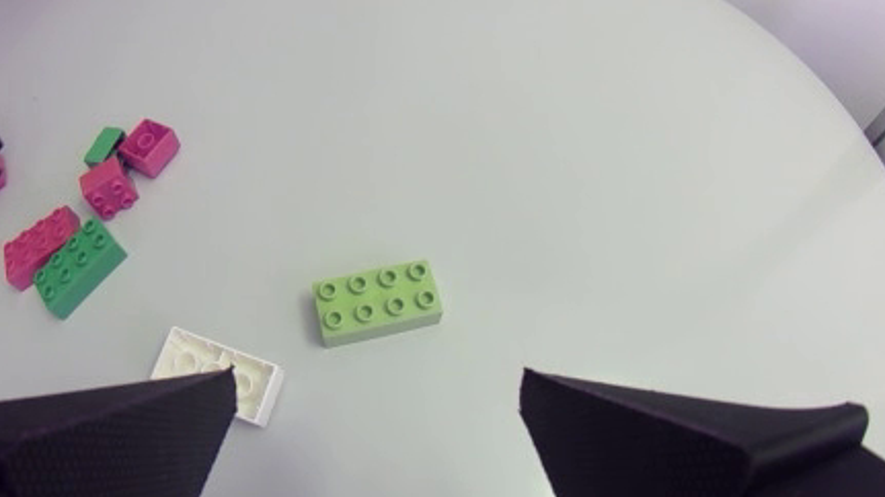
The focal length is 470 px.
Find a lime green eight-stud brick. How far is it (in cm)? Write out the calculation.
Pixel: (385, 302)
Endpoints: (317, 315), (436, 289)
Size in pixels = sqrt((436 - 317)**2 + (315 - 289)**2) = 122 px
True size ~ 6.1 cm
Distance from the camera = focal length * true size / size in pixels = 470 * 6.1 / 122 = 23.5 cm
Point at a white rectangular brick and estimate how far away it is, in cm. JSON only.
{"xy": [187, 354], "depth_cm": 22.2}
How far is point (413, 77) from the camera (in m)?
0.34
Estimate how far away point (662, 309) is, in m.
0.26
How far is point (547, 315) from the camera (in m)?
0.25
